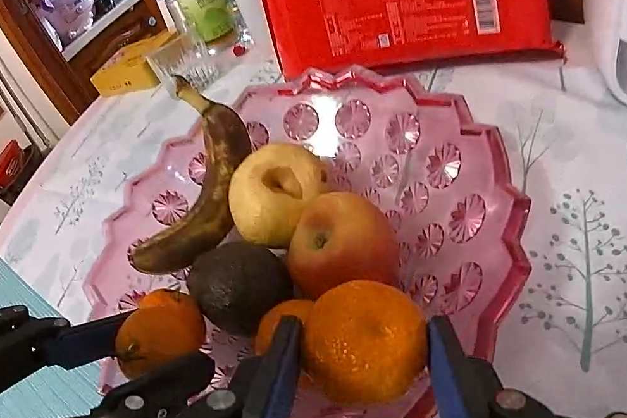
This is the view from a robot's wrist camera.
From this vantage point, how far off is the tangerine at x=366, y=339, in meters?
The tangerine at x=366, y=339 sits about 0.11 meters away.
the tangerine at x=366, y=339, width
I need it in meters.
Roughly 0.04 meters.
